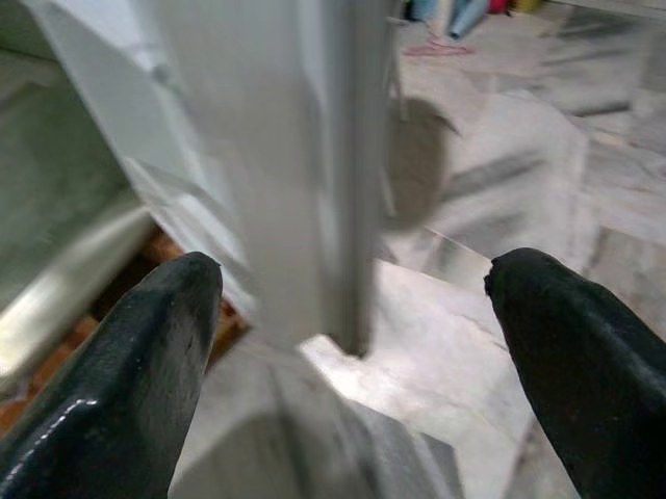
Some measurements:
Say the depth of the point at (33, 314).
Close to 23.8 in.
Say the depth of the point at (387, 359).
Close to 32.3 in.
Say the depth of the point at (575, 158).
Close to 45.4 in.
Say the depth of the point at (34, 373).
Close to 23.5 in.
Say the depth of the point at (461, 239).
Close to 38.8 in.
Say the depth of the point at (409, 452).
Close to 28.5 in.
